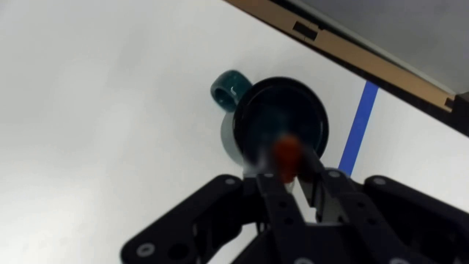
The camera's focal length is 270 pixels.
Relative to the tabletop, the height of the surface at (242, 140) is 10.6 cm.
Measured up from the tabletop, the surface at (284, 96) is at 10.4 cm.
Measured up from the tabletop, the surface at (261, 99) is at 10.2 cm.
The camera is 33.5 cm above the tabletop.
